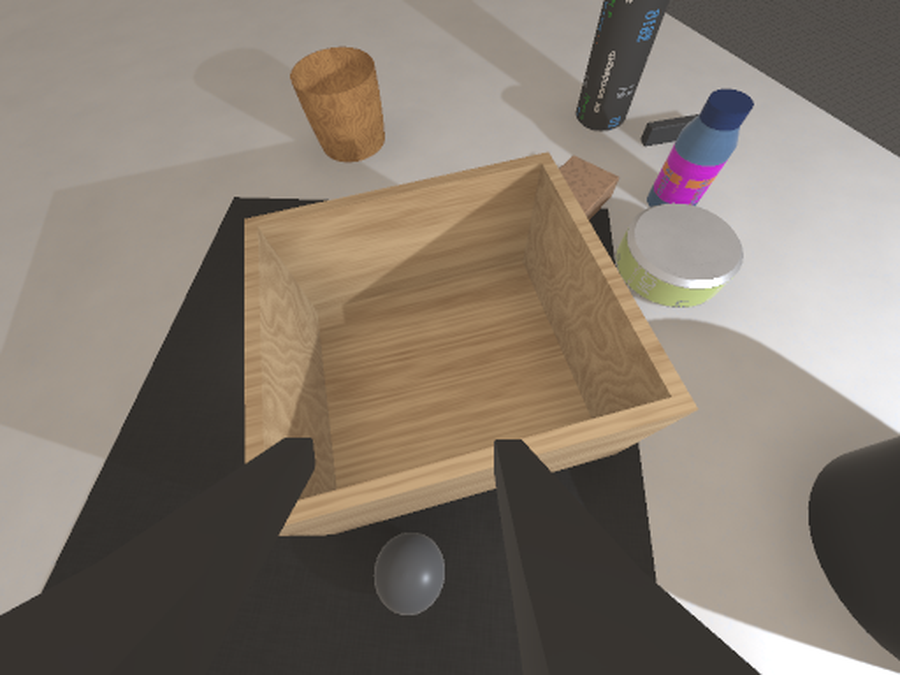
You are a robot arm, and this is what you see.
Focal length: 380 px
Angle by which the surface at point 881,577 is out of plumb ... 4°
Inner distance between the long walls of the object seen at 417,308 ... 15.8cm
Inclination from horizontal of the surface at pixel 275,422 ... 90°
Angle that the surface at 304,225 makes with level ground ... 89°
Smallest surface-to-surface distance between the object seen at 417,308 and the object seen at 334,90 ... 17.2cm
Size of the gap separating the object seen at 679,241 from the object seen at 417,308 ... 6.6cm
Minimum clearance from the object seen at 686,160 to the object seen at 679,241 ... 1.8cm
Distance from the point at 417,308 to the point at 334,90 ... 28.0cm
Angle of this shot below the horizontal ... 63°
